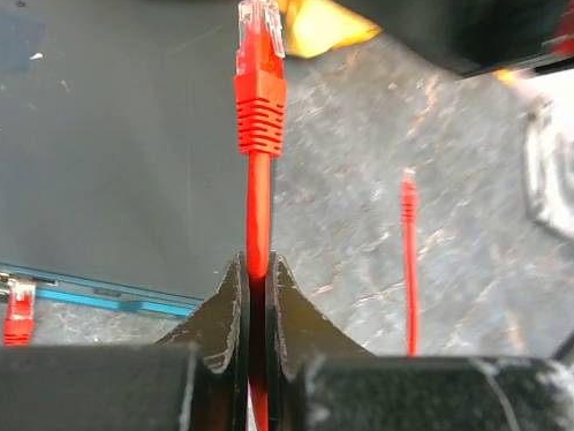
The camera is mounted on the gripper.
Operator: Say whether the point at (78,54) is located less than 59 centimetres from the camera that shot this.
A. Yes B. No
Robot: A. Yes
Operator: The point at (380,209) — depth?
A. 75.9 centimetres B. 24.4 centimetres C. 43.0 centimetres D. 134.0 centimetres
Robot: C. 43.0 centimetres
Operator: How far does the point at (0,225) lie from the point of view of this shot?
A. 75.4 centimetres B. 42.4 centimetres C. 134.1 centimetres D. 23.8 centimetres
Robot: D. 23.8 centimetres
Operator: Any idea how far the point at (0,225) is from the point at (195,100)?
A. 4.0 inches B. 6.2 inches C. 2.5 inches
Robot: B. 6.2 inches
